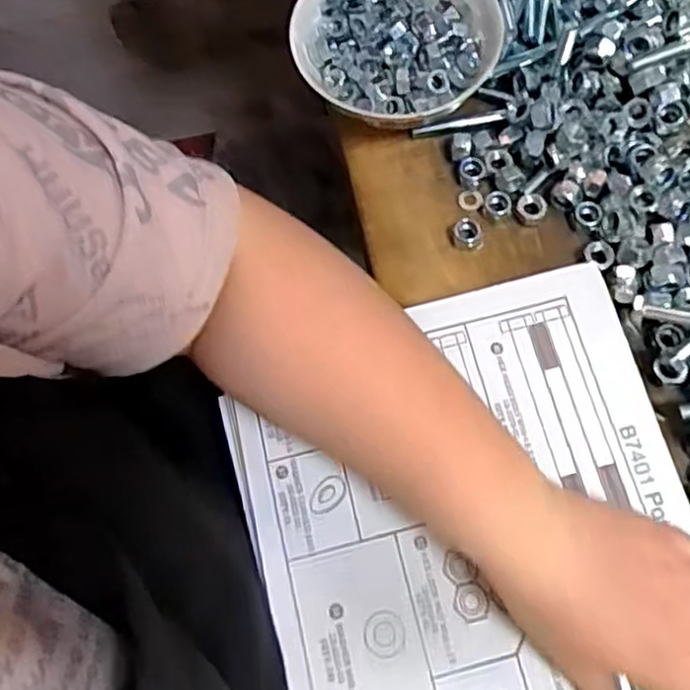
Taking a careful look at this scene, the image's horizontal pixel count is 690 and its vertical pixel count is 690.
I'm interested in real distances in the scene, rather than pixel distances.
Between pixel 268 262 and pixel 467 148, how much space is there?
0.703 ft

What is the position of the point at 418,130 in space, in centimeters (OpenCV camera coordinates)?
(5.0, -14.5, 47.2)

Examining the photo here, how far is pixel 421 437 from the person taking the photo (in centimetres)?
31.6

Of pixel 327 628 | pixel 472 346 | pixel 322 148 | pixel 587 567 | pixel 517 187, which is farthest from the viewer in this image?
pixel 322 148

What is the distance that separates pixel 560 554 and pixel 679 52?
0.31 meters

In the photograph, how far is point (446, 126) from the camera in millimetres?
471

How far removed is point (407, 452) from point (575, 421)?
0.418 ft

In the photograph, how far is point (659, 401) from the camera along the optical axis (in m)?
0.41

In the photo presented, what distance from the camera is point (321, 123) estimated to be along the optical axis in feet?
3.26

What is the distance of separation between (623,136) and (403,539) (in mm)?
278

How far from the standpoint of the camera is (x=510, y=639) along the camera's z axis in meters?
0.36

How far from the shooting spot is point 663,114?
420 mm

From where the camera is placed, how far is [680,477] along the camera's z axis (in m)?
0.40

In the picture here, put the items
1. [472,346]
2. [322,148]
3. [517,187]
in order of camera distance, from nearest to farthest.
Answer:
[472,346] < [517,187] < [322,148]

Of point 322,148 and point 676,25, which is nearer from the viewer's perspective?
point 676,25

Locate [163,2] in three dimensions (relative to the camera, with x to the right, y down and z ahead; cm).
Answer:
(-22.9, -43.1, 87.2)

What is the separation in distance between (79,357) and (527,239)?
29.1 cm

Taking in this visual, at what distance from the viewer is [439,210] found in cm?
46.0

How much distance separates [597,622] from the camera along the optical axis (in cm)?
30.4

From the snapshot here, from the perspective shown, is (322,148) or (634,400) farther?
(322,148)

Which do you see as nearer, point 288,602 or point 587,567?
point 587,567

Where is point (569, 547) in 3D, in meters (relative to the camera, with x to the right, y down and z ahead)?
(0.096, 0.086, 0.308)

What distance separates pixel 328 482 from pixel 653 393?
0.639 ft
